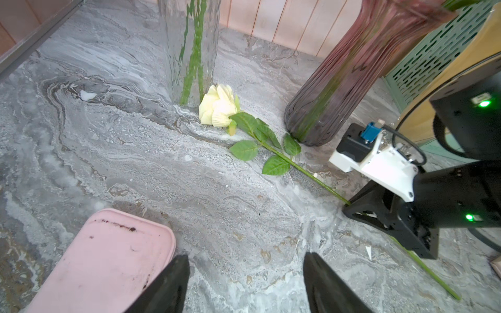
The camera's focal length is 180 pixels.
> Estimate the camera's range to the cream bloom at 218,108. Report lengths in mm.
275 mm
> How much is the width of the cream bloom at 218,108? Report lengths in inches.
2.3 in
